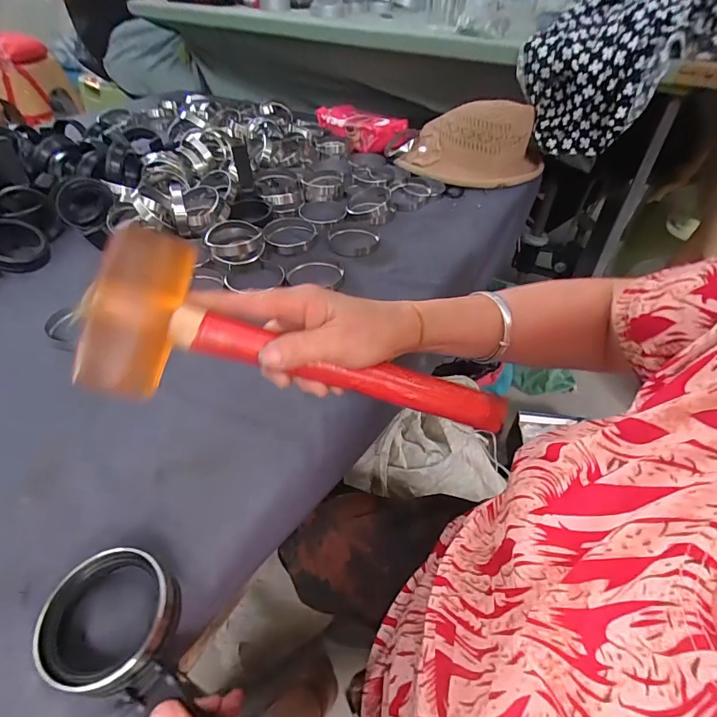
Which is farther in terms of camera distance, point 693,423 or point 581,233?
point 581,233

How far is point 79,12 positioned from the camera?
1.210 meters

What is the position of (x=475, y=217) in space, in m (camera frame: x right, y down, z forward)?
(0.182, -0.219, 0.653)

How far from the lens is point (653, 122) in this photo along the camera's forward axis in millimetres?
866

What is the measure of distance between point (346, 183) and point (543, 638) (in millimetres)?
678

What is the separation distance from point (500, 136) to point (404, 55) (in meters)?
0.259

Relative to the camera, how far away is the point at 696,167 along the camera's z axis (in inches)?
28.52

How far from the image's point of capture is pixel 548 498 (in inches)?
9.83

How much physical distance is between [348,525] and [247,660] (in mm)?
377

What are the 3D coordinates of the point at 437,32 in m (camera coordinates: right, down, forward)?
(0.138, -0.566, 0.729)

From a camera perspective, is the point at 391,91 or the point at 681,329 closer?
the point at 681,329

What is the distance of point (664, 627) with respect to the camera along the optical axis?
14.0 cm

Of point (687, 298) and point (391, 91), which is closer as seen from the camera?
point (687, 298)

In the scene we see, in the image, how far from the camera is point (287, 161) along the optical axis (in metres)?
0.737

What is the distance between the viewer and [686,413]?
200 millimetres

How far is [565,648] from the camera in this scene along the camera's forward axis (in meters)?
0.190

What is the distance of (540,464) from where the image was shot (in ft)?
0.923

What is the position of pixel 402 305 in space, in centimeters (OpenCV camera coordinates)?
(3.4, -4.1, 32.1)

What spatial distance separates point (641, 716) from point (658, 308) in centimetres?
24.0

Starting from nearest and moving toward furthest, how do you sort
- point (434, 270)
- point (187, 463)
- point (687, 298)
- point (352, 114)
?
1. point (687, 298)
2. point (187, 463)
3. point (434, 270)
4. point (352, 114)

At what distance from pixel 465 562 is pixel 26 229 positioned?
638mm

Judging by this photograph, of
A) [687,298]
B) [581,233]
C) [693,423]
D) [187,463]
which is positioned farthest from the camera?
[581,233]
